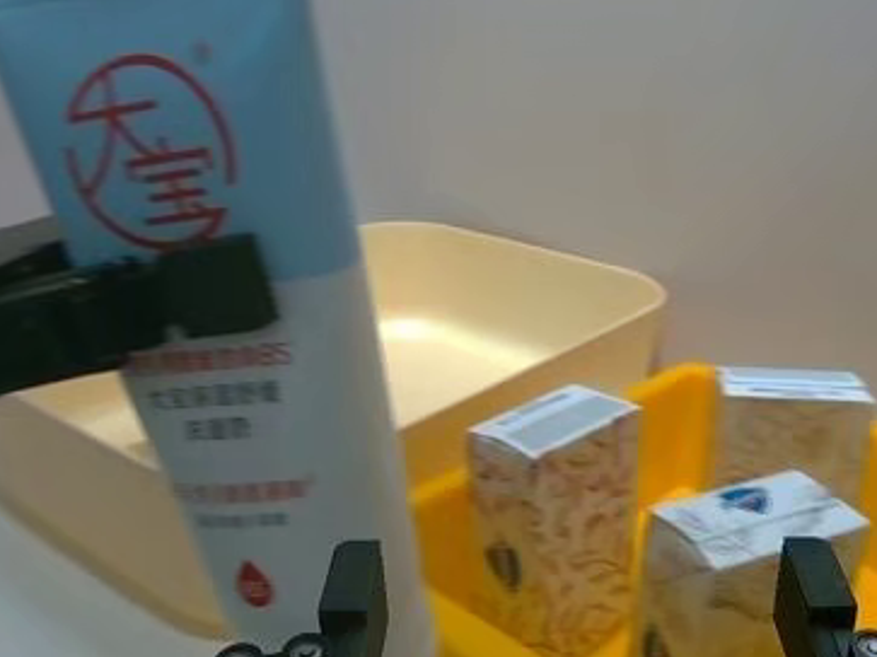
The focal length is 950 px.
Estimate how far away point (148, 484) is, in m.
0.36
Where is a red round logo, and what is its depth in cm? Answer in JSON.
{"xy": [148, 153], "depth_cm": 18.0}
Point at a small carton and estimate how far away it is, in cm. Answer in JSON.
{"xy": [552, 464], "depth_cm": 33.0}
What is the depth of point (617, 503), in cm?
36.7
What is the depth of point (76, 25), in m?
0.17
